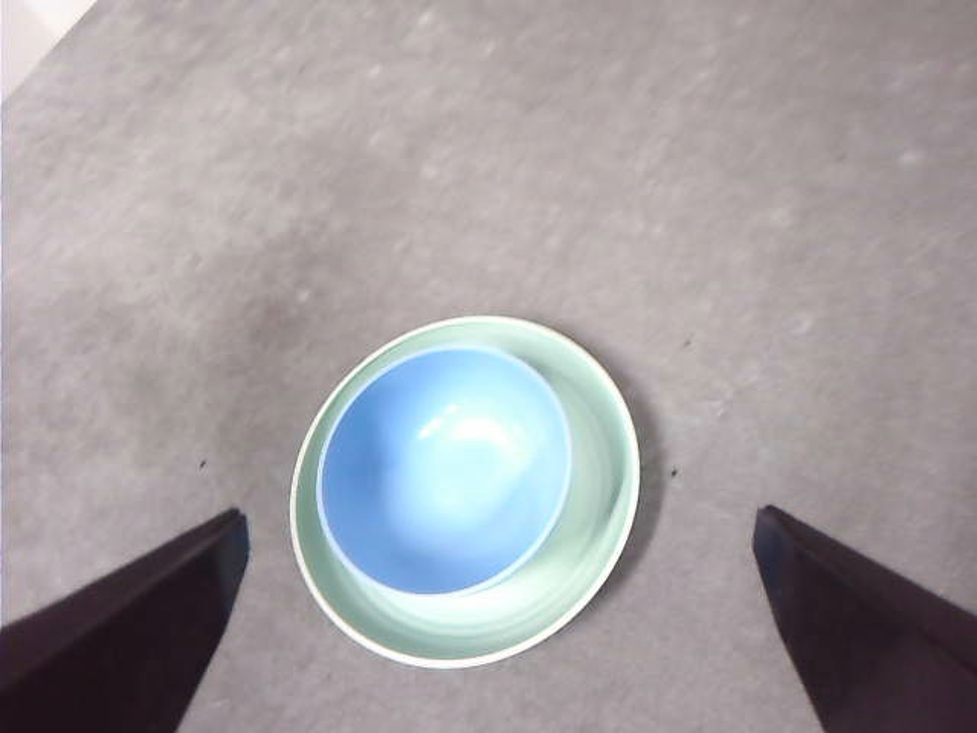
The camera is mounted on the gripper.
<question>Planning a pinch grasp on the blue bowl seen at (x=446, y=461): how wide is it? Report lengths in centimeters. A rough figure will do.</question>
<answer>13 centimeters</answer>
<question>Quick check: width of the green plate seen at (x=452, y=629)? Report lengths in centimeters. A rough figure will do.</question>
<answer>20 centimeters</answer>
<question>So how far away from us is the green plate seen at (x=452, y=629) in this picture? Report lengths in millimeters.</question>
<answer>369 millimeters</answer>
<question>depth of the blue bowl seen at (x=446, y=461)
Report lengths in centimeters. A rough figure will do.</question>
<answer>41 centimeters</answer>
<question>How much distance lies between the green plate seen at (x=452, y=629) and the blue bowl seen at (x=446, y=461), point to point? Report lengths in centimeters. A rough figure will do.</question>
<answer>9 centimeters</answer>
